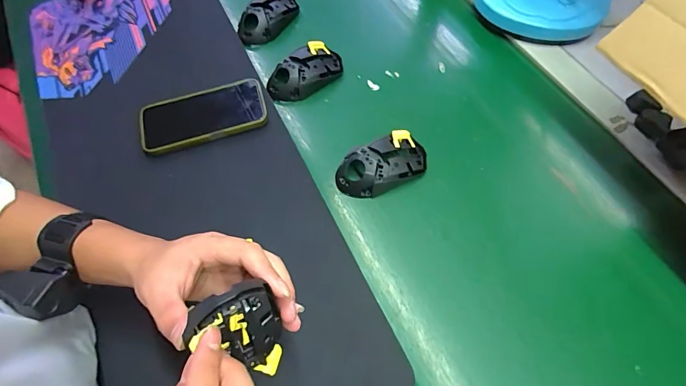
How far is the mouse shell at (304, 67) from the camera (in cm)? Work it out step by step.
Opposite edges: (271, 97), (337, 53)
Actual span across the line of sight ≈ 11.4 cm
Apparent span = √((337 - 271)² + (97 - 53)²) = 79 px
Focal length ≈ 370 px
Distance = focal length · actual span / apparent span = 370 · 11.4 / 79 = 53.4 cm
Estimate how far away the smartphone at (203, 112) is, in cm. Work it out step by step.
Opposite edges: (139, 134), (265, 101)
Actual span across the line of sight ≈ 17.3 cm
Apparent span = √((265 - 139)² + (134 - 101)²) = 130 px
Distance = focal length · actual span / apparent span = 370 · 17.3 / 130 = 49.2 cm
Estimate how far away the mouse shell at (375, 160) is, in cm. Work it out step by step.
Opposite edges: (337, 188), (422, 146)
Actual span across the line of sight ≈ 11.8 cm
Apparent span = √((422 - 337)² + (188 - 146)²) = 95 px
Distance = focal length · actual span / apparent span = 370 · 11.8 / 95 = 46.0 cm
